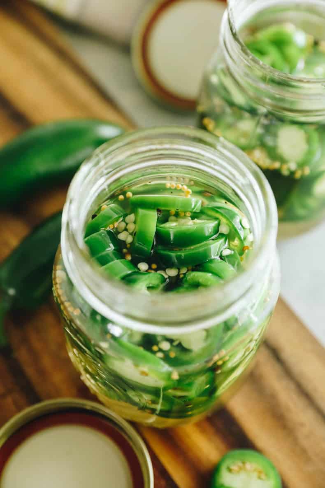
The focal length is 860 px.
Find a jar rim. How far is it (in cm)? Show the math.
Position in the image: (161, 298)
Edges: (102, 313), (240, 150)
Size in pixels = sqrt((240 - 102)^2 + (313 - 150)^2) = 214 px
Actual size ≈ 6.9 cm
Depth = focal length * actual size / size in pixels = 860 * 6.9 / 214 = 27.7 cm
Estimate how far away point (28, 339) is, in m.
0.37
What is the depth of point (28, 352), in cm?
36.4
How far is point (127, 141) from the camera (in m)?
0.31
